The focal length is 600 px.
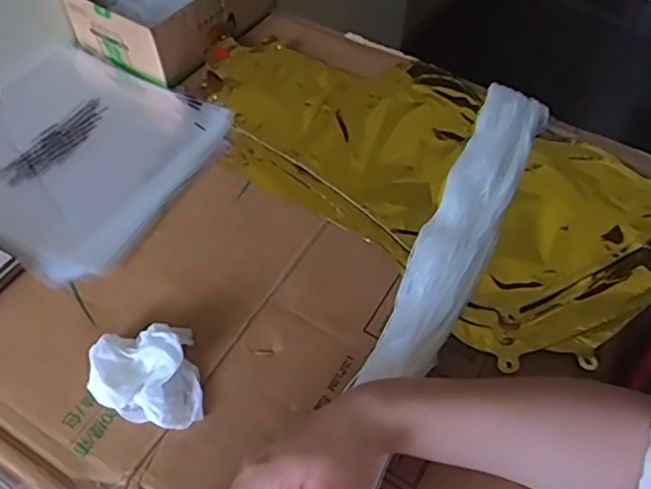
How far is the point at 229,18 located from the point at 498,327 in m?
0.419

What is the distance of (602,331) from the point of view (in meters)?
0.477

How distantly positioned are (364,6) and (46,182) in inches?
40.80

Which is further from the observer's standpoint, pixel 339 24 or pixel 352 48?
pixel 339 24

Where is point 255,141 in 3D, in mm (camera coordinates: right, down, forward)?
(-66, -97, 568)

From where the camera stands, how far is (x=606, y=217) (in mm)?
547

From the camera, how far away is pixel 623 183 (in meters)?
0.566

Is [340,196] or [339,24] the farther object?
[339,24]

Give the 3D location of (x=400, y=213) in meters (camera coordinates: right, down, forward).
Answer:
(0.065, -0.027, 0.518)

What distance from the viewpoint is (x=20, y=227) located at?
0.499m

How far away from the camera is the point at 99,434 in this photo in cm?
40.9

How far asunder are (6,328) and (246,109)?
0.290m

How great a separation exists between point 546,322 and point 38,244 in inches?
16.28

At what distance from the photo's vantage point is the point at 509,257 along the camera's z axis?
1.677 ft

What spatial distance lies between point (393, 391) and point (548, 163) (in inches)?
12.91

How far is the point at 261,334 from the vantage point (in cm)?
45.5

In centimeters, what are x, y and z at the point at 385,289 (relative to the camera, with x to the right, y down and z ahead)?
(4.8, 3.6, 48.2)

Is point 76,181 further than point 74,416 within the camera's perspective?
Yes

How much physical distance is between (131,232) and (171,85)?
182 mm

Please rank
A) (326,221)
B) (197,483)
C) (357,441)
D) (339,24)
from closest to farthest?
(357,441)
(197,483)
(326,221)
(339,24)

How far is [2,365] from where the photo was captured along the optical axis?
43.9 cm

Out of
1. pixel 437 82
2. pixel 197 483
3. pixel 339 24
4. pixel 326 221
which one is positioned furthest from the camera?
pixel 339 24

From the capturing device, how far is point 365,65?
0.640 metres
